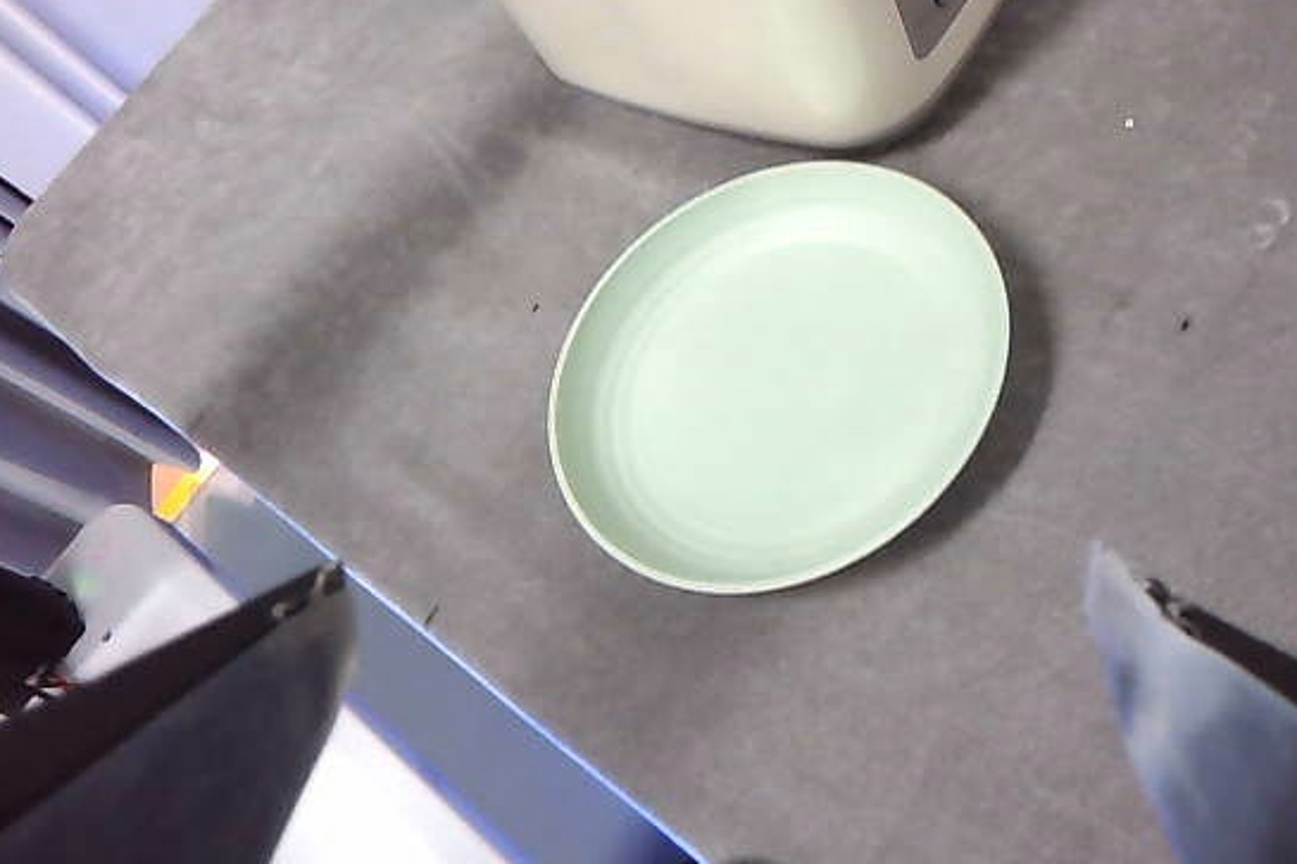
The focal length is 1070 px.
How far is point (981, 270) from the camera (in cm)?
42.4
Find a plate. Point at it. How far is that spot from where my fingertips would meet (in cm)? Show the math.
Where the fingertips would meet: at (731, 591), depth ≈ 13.4 cm
Plate: at (779, 374), depth ≈ 45.6 cm
Ahead = object depth − fingertip depth = 45.6 − 13.4 = 32.2 cm
Right of the fingertips ≈ 2.0 cm
Down from the fingertips ≈ -3.0 cm
Straight-line distance = √(ahead² + right² + down²) = √(32.2² + 2.0² + (-3.0)²) = 32.4 cm
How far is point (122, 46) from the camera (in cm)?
134.0
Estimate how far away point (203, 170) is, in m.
0.719
